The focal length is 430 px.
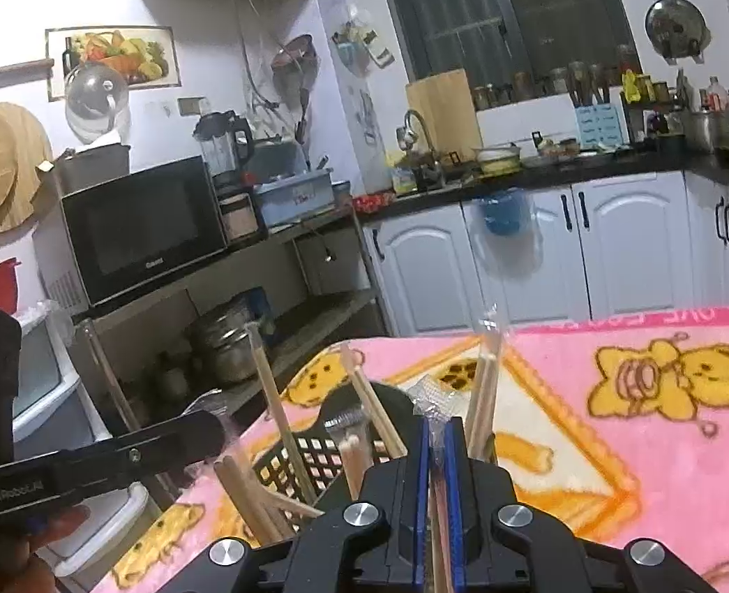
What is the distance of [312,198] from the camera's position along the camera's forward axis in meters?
1.59

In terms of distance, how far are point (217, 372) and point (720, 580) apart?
1.22 m

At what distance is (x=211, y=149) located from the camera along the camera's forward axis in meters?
1.27

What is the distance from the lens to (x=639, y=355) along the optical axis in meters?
0.46

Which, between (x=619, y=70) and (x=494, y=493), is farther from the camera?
(x=619, y=70)

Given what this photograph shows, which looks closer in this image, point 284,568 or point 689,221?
point 284,568

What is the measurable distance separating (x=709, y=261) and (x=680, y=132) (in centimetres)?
65.2

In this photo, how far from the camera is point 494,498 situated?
0.08 metres

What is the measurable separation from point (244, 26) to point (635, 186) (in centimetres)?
181.2

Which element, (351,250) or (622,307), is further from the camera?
(351,250)

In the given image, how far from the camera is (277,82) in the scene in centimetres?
187.9

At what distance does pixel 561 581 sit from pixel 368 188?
204.3 centimetres

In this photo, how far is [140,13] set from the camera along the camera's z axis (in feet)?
4.09

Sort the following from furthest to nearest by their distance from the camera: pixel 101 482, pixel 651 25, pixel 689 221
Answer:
pixel 651 25 → pixel 689 221 → pixel 101 482

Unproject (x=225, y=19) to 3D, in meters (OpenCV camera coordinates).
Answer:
(-0.687, -1.257, 1.596)

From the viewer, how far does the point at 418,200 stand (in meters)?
1.60

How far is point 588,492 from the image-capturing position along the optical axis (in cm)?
29.8

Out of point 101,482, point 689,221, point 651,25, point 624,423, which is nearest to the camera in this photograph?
point 101,482

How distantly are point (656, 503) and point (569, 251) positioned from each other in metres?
1.28

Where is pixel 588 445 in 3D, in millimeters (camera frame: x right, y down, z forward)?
(211, 143, 351)

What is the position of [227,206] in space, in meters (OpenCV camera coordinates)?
(-0.415, -0.268, 1.217)

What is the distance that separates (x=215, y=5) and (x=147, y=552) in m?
2.02

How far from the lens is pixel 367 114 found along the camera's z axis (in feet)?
6.74
